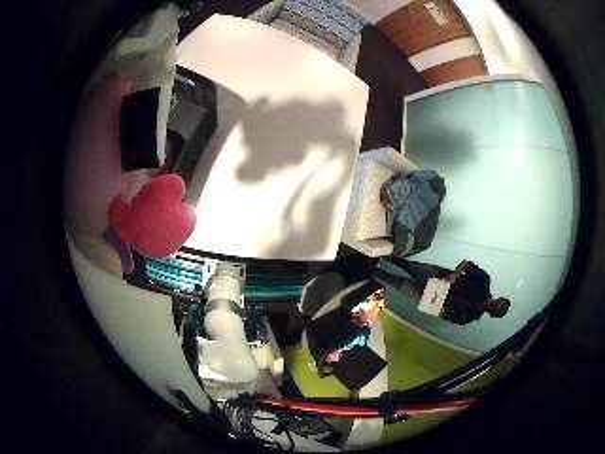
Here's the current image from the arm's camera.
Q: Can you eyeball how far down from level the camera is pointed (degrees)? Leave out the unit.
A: 61
